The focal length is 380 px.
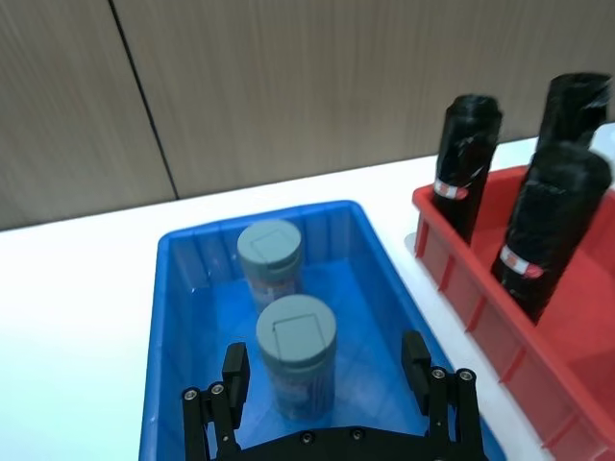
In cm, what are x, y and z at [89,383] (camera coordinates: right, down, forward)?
(-17.3, 12.5, 29.6)

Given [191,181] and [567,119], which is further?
[191,181]

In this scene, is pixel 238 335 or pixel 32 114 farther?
pixel 32 114

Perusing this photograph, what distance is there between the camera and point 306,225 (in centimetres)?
34.0

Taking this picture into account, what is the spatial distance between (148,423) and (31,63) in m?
0.343

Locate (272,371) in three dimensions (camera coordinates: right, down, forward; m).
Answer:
(-0.022, 0.085, 0.219)

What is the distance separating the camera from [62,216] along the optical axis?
45.0 centimetres

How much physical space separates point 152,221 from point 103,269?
81 millimetres

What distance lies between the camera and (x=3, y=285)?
0.377 m

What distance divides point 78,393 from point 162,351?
0.392 ft

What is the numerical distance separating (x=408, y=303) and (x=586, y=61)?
1.591ft

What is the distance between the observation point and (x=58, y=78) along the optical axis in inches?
14.21

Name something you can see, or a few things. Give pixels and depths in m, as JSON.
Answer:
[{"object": "bright blue shallow plastic box", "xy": [168, 288], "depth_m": 0.276}]

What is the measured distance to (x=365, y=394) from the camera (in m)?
0.275

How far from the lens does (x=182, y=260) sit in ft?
1.066

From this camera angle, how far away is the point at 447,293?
340 mm

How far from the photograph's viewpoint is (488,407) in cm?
27.0

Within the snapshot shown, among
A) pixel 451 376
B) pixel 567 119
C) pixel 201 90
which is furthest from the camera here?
pixel 201 90
